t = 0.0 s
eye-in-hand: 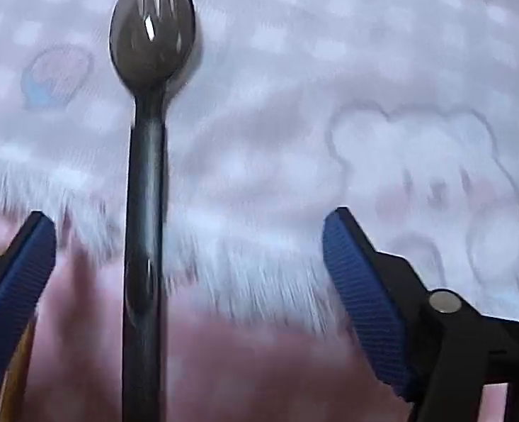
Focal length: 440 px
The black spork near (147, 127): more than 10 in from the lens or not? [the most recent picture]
No.
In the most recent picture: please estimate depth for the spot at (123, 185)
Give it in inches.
Somewhere near 5.4 in.
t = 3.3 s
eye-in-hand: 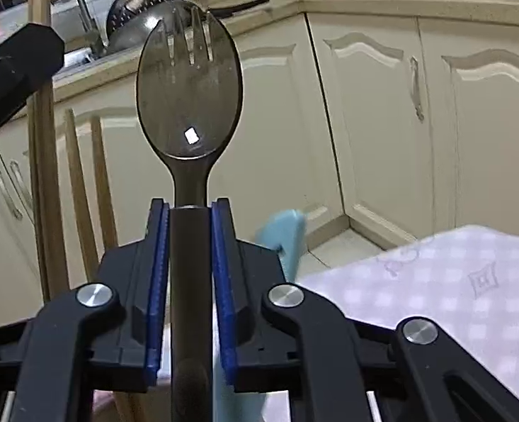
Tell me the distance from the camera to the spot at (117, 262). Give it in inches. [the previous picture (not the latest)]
Depth: 5.4 in.
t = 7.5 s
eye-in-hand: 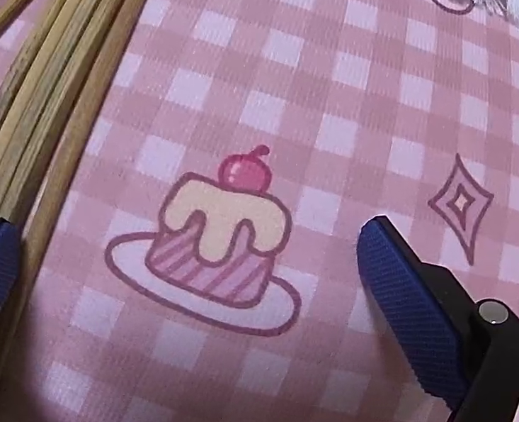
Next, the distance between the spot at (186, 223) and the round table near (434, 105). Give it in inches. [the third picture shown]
Looks like 3.6 in.
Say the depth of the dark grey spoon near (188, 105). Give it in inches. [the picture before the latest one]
Around 5.1 in.
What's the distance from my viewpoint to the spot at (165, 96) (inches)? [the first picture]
The spot at (165, 96) sits about 5.7 in away.
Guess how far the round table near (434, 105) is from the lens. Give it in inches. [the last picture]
I'd estimate 5.5 in.
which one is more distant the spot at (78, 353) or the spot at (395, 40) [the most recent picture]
It would be the spot at (395, 40).
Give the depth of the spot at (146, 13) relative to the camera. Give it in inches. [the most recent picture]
Depth: 5.3 in.
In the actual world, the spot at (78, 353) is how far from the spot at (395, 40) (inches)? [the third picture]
Around 5.7 in.
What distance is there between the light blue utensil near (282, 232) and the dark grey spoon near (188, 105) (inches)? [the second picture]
My estimate is 1.9 in.
